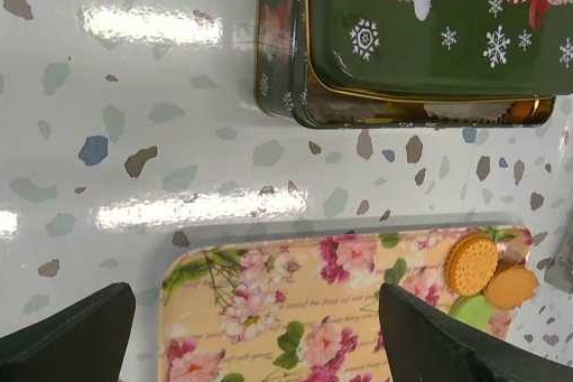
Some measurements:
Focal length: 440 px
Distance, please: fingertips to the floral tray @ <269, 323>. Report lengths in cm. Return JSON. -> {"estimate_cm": 13.8}
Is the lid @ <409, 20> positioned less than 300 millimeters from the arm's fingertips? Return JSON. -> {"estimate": true}
